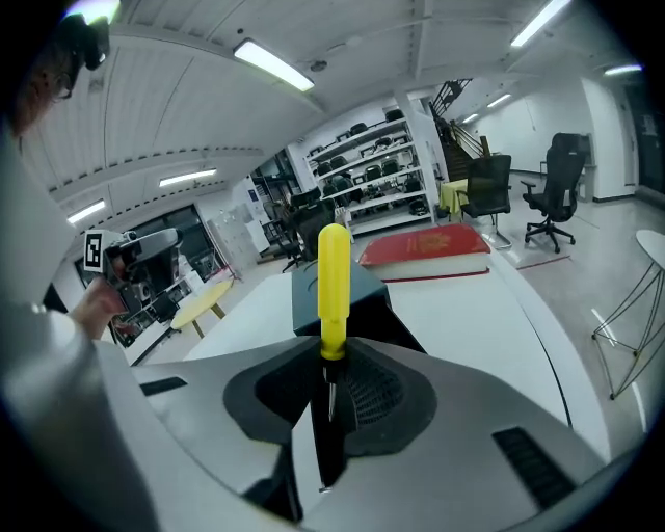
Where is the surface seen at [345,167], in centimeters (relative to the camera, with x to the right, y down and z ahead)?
(22.8, -176.4, 269.4)

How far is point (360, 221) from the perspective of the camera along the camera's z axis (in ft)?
12.138

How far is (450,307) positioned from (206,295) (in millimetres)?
1592

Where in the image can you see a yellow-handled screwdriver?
[333, 291]

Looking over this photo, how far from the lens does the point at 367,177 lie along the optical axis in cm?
265.9

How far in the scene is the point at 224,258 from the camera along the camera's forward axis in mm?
4105

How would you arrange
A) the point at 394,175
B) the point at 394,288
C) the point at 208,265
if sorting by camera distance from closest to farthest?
1. the point at 394,288
2. the point at 394,175
3. the point at 208,265

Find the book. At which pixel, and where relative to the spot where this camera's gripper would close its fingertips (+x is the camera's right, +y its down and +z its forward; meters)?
[426,250], offset (0.206, -0.075, 0.200)

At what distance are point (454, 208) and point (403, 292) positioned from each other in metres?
2.234

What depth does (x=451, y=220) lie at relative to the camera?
7.686 feet

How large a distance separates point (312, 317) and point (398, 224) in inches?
132.93

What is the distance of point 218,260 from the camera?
13.778ft

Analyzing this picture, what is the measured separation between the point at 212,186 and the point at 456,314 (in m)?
5.765

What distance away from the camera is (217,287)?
46.79 inches

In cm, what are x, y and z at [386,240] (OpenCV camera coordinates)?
(15.0, -5.9, 43.2)

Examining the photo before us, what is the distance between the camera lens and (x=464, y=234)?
0.977 feet

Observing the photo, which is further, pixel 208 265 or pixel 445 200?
pixel 208 265

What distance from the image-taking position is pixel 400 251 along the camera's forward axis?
0.342 meters

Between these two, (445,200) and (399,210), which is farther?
(399,210)
